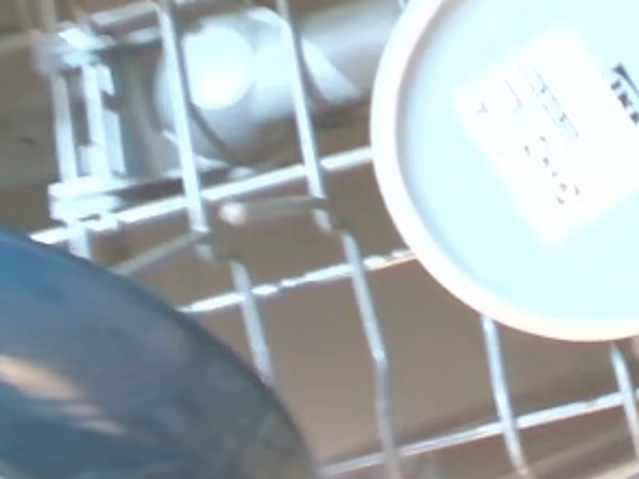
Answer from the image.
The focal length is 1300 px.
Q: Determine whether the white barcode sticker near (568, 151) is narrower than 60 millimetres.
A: yes
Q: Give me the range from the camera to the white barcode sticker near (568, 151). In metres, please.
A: roughly 0.234 metres
